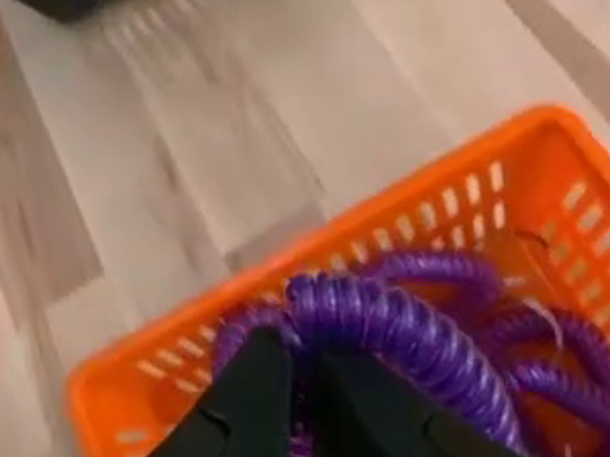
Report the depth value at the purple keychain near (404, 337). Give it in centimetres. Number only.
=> 10.2
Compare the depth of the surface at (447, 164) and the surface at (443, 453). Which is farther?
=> surface at (447, 164)
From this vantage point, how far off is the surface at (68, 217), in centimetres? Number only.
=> 26.2
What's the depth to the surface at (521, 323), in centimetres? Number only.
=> 19.8
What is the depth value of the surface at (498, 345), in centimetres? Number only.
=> 19.6
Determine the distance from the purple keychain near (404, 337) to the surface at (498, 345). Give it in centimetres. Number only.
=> 10.4
